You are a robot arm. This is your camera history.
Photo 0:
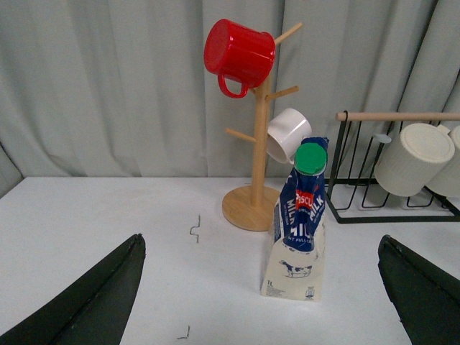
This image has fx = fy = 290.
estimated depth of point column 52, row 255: 43.5 cm
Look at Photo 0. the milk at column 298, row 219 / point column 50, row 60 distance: 46.4 cm
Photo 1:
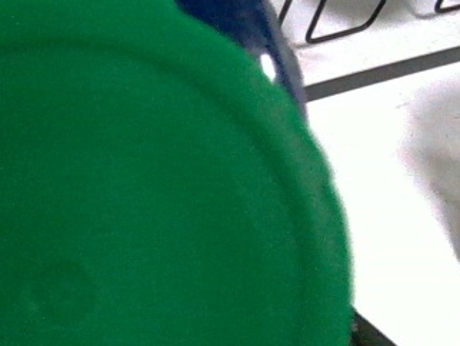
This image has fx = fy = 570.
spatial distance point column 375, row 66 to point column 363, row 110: 2.9 cm
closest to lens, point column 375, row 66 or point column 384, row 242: point column 384, row 242
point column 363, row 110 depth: 31.1 cm
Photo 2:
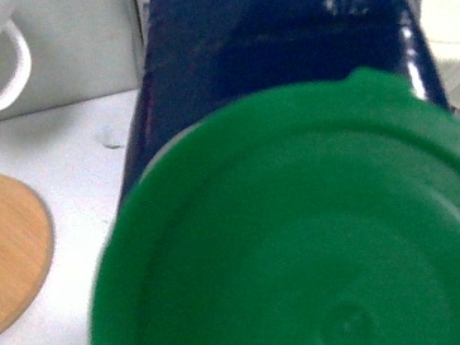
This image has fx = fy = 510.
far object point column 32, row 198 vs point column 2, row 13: point column 32, row 198
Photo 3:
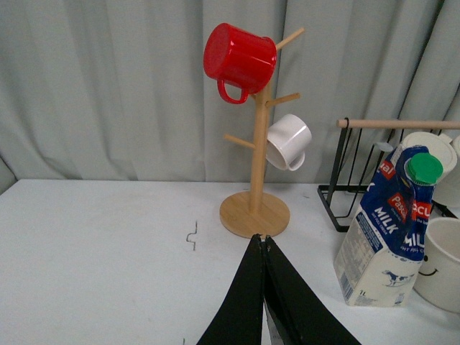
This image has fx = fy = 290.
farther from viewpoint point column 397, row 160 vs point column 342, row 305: point column 342, row 305
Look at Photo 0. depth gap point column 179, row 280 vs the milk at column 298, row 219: 10.0 cm
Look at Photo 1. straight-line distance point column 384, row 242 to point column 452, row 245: 3.2 cm
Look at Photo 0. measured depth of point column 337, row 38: 44.3 cm
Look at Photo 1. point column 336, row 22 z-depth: 32.9 cm
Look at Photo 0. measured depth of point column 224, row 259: 42.8 cm
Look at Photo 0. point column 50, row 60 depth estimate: 46.3 cm
